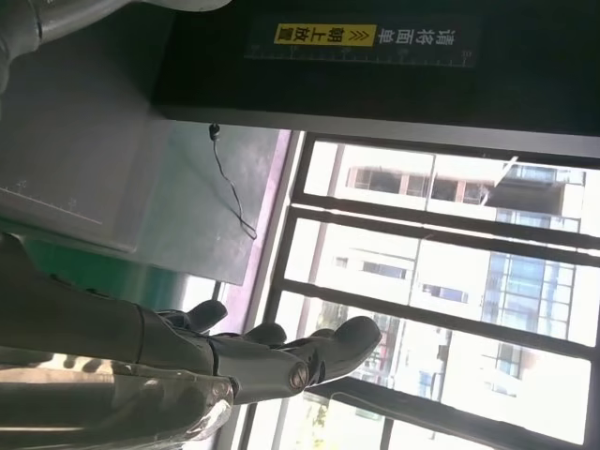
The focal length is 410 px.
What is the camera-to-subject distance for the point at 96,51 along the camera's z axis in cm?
16.9

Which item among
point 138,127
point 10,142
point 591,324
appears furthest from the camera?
point 591,324

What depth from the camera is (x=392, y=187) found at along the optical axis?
114.7 cm

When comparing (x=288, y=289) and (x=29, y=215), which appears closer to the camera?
(x=29, y=215)

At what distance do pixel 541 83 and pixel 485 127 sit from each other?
24 millimetres

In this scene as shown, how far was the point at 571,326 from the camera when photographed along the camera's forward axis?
0.914 m

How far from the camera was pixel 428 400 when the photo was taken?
93.1 centimetres

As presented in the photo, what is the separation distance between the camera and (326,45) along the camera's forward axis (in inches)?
7.24

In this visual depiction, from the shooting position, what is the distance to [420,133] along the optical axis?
6.83 inches

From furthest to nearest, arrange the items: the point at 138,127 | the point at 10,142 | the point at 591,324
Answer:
the point at 591,324 → the point at 138,127 → the point at 10,142

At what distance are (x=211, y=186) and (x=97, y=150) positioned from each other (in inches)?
4.83

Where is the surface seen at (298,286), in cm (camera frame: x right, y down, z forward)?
(-0.6, 17.5, 115.0)

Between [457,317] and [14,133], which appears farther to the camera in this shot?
[457,317]

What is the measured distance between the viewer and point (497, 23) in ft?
0.534

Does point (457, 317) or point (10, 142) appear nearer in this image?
point (10, 142)

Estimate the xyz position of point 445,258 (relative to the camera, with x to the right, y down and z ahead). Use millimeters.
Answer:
(368, 85, 1050)

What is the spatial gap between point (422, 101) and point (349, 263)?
0.970 meters

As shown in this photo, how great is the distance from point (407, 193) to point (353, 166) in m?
0.174

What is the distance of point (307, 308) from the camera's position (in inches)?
44.26

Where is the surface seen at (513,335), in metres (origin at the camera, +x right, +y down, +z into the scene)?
(0.482, 0.251, 0.943)

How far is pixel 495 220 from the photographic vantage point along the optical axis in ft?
3.397

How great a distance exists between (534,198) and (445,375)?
478mm

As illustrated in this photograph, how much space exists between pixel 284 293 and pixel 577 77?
1.045 meters
